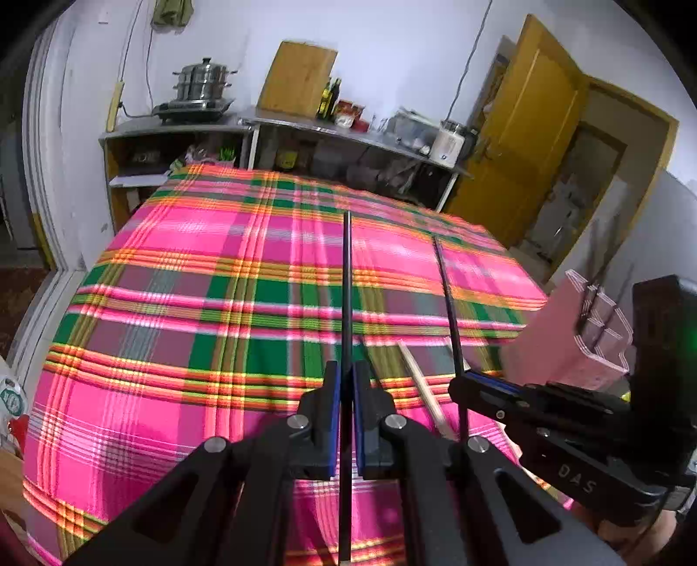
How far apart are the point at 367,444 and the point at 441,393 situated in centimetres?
19.0

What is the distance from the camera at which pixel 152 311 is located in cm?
20.2

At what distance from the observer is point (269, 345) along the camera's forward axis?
0.221m

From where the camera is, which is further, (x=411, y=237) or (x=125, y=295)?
(x=411, y=237)

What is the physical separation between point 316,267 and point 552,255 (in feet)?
13.066

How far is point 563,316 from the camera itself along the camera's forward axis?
20.9cm

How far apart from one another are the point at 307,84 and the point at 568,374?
1.537 meters

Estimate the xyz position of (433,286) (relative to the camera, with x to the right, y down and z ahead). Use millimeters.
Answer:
(120, -18, 349)

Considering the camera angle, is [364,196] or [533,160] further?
[533,160]

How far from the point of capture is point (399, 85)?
3.866 ft

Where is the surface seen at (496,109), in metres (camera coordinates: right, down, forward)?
(0.842, -1.051, 1.026)

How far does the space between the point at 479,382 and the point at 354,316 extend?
0.156 meters

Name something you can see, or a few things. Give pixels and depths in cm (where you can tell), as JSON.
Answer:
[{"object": "steamer pot", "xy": [202, 82]}, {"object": "black chopstick", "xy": [347, 278], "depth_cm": 16.8}]

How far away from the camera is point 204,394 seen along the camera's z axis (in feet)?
0.566

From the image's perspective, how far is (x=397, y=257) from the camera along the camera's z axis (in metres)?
0.371

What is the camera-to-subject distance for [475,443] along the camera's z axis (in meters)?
0.064

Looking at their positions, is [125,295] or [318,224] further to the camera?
[318,224]

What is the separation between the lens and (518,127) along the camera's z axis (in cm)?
110.1
